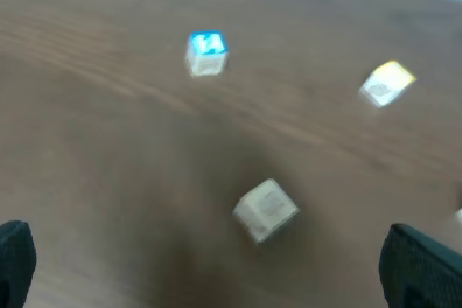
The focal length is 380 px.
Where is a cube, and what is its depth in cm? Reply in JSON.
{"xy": [265, 211], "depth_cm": 27.0}
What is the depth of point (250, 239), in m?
0.286
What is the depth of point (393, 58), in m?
0.441
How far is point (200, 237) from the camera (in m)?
0.281
